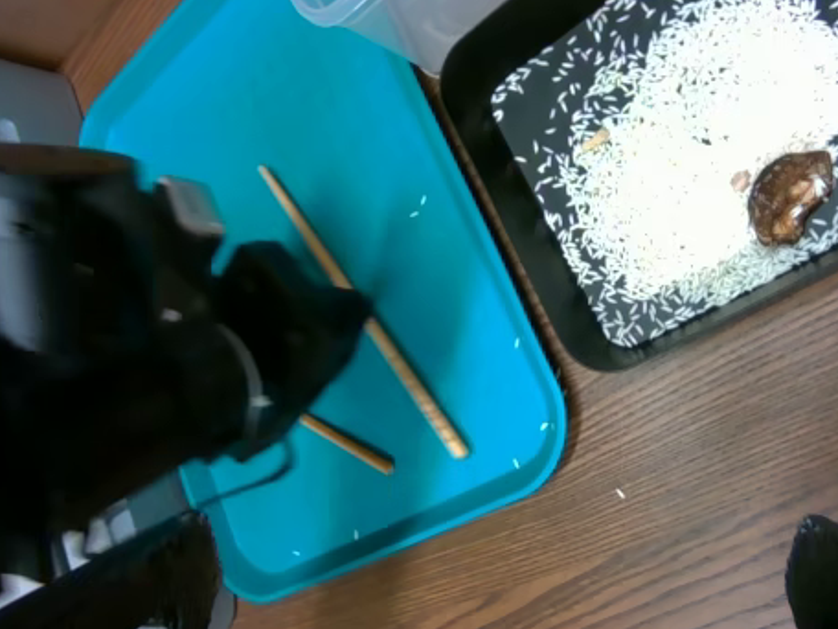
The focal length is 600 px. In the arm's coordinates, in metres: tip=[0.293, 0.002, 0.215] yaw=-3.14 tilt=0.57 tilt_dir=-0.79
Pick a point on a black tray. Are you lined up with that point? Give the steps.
Black tray: pixel (544, 28)
Where the gripper would land: (686, 384)
Offset right in the image ~ -0.075 m
Offset up in the image ~ 0.184 m
Image right, in the arm's axes = (cos(yaw), sin(yaw)) = (cos(-3.14), sin(-3.14)) = (-1.000, -0.002)
Image up, in the arm's axes = (-sin(yaw), cos(yaw)) = (0.002, -1.000)
Move = offset right * image right + offset up * image up = -0.075 * (-1.000, -0.002) + 0.184 * (0.002, -1.000) = (0.075, -0.184) m
Goal = tip + move = (0.293, 0.002) + (0.075, -0.184) = (0.368, -0.182) m
Length of the move = sqrt(0.075**2 + (-0.184)**2) = 0.199 m
Lined up (within 0.02 m)? 0.199 >= 0.02, so no
